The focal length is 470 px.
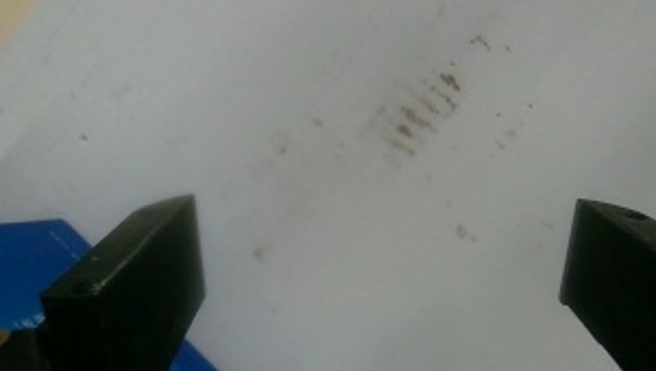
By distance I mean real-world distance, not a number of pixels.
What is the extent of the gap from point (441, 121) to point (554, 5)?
10.6 cm

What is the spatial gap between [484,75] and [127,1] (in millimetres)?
259

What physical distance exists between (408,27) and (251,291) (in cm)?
21.6

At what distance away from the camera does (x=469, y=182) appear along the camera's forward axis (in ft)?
1.067

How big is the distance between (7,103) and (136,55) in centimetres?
10.7

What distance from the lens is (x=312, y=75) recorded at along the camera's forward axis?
33.5cm

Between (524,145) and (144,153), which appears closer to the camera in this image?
(524,145)

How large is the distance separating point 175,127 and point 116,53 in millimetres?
69

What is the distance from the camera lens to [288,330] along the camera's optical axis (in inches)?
13.34

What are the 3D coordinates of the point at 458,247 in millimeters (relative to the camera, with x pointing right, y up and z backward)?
(91, -43, -327)

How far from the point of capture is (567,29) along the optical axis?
31.8cm

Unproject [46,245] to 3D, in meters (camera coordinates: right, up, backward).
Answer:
(-0.185, -0.040, -0.311)

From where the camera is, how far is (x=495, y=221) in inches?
12.75

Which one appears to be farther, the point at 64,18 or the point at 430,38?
the point at 64,18

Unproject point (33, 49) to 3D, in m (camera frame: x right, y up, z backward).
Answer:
(-0.217, 0.100, -0.356)

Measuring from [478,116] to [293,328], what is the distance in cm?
19.8

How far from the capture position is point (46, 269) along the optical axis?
11.31 inches

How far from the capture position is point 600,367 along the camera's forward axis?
0.319 metres

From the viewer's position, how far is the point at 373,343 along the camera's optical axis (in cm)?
33.3

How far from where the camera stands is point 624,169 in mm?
315
